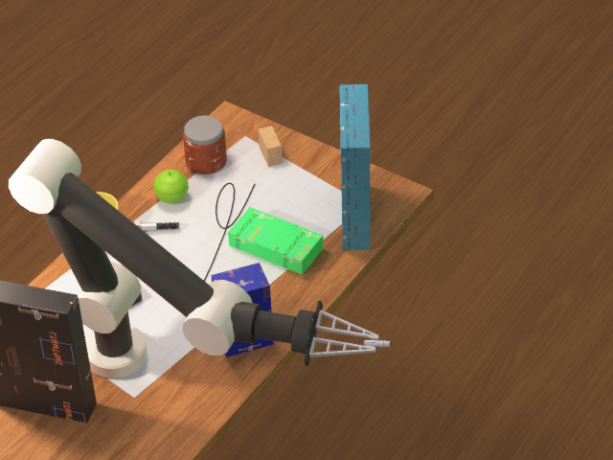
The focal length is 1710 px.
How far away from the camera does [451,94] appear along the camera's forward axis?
5.130m

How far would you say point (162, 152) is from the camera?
4978mm

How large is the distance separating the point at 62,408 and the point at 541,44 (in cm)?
257.3

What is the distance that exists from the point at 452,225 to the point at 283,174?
1162 millimetres

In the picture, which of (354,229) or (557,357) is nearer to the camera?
(354,229)

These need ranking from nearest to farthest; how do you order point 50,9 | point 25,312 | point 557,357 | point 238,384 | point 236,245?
point 25,312
point 238,384
point 236,245
point 557,357
point 50,9

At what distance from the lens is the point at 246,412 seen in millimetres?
4280

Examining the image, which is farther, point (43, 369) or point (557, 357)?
point (557, 357)

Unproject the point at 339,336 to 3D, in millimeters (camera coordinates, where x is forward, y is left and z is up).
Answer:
(4451, -86, -277)

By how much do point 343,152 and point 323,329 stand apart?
468 mm

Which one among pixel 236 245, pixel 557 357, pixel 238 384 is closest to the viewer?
pixel 238 384

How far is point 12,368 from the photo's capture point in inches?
123.58

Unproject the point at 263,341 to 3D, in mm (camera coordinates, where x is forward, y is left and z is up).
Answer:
(3308, 82, -215)

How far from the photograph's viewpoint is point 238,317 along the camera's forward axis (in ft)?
9.752

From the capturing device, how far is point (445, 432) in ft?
13.838

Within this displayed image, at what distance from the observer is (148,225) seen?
3540 mm

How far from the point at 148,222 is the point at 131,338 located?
1.219ft

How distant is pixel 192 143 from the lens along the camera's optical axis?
362.0 cm

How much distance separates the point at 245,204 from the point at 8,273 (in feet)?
4.128

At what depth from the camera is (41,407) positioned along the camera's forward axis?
320.1cm

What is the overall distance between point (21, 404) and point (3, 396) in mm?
37

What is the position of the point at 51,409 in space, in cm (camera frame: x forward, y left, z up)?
(319.7, 47.6, -33.5)
